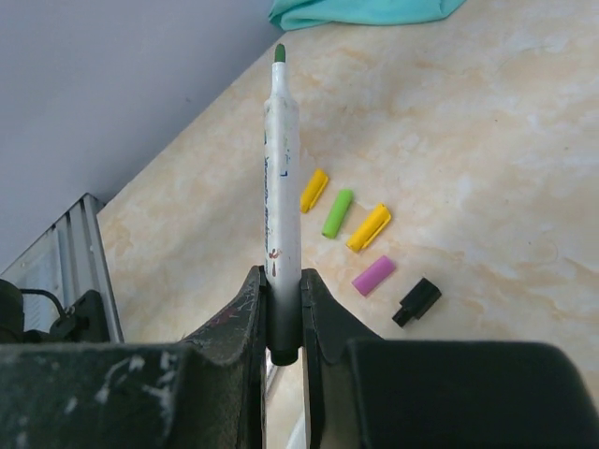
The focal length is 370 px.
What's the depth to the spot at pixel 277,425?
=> 24 centimetres
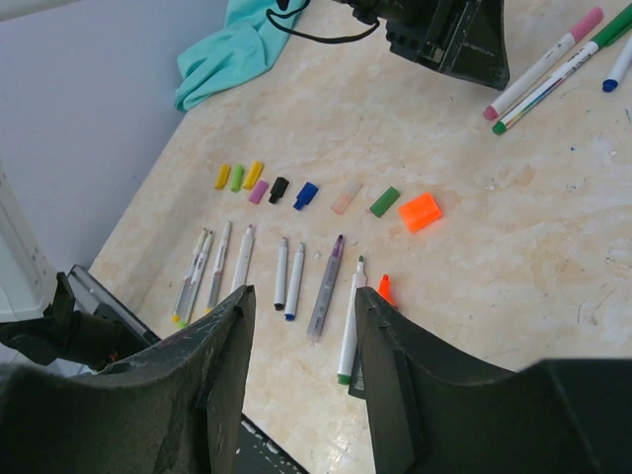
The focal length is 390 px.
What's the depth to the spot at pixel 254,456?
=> 33 centimetres
